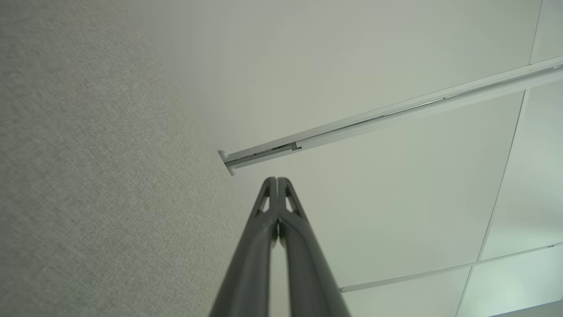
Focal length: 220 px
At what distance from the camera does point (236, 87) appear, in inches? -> 24.3 inches.
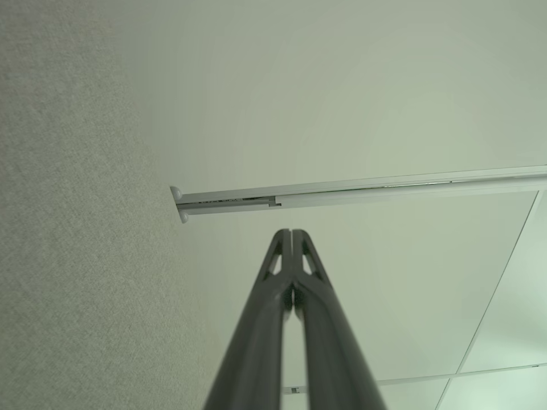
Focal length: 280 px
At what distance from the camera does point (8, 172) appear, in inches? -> 6.4 inches.
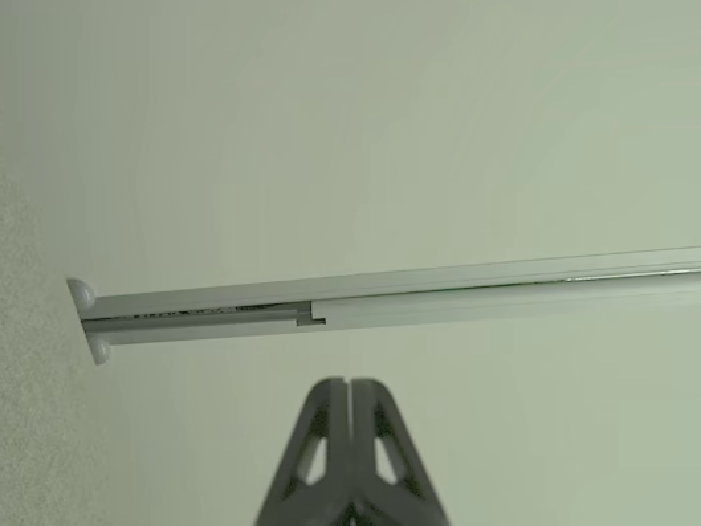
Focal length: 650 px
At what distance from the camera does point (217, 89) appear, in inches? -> 24.0 inches.
